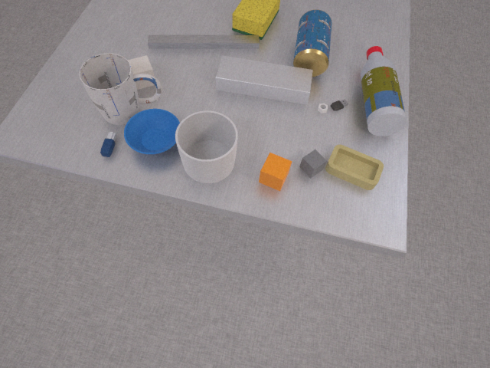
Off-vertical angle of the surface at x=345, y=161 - 90 degrees
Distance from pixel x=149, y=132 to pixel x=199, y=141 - 88 millimetres
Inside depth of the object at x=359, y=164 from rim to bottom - 12 millimetres
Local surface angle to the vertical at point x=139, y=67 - 89 degrees
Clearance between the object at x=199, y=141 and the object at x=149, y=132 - 9 millimetres
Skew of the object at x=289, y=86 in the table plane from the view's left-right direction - 10 degrees
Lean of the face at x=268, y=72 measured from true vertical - 90 degrees
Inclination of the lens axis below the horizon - 61 degrees
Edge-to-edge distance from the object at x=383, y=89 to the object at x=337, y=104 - 28 millimetres
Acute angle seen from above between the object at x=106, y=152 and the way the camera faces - 2 degrees
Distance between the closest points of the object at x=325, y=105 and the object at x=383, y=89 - 64 millimetres
